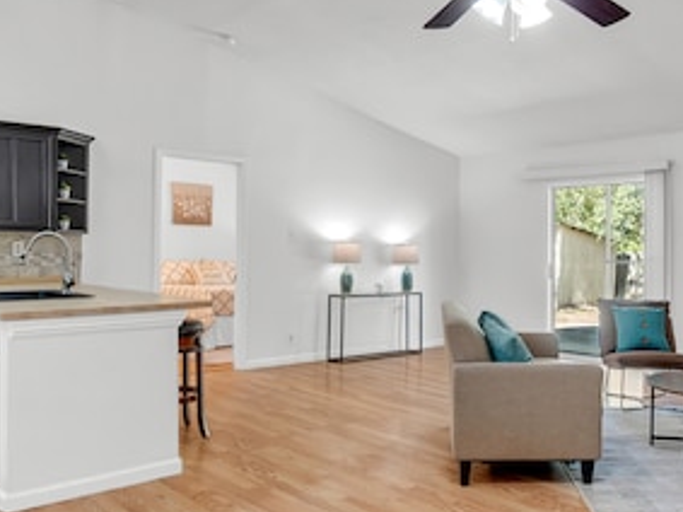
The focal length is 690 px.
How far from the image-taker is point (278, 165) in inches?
289

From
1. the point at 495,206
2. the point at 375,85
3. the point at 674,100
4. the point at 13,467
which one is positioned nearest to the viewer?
the point at 13,467

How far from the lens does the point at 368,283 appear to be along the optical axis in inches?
315

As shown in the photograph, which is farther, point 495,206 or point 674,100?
point 495,206

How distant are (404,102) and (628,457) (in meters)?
4.45

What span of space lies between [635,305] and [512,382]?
249cm

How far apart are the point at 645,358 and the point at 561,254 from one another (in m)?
2.74

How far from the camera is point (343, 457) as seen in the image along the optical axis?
412 cm

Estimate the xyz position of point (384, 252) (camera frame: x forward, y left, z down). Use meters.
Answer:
(8.11, -0.56, -0.05)

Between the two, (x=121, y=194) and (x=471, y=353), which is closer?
(x=471, y=353)

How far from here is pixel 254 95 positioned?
718cm

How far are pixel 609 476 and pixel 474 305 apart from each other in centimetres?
499

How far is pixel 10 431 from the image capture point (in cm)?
348

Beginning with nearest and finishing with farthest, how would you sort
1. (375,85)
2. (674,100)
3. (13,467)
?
(13,467), (674,100), (375,85)

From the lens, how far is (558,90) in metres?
5.97

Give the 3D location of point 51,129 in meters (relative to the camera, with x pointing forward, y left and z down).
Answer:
(5.65, 2.10, -0.96)

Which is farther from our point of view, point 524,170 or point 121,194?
point 524,170

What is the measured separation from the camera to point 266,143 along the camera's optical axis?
7247 mm

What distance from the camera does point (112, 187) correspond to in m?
6.37

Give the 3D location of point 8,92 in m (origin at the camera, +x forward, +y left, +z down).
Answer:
(5.83, 2.47, -1.25)

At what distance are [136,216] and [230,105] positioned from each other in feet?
4.70

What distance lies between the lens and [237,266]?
7.09 meters

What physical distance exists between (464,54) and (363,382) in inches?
120
